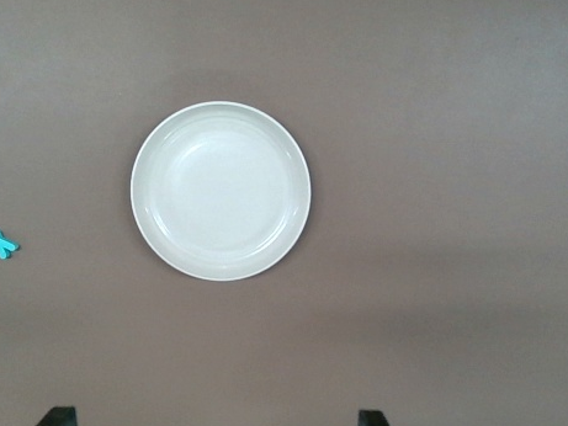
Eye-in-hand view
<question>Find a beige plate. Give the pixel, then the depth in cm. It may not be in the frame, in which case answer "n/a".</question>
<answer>column 221, row 190, 54 cm</answer>
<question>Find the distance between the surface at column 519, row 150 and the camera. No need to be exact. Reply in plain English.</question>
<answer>Estimated at 57 cm.</answer>
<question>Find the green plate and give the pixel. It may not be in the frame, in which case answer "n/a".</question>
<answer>n/a</answer>
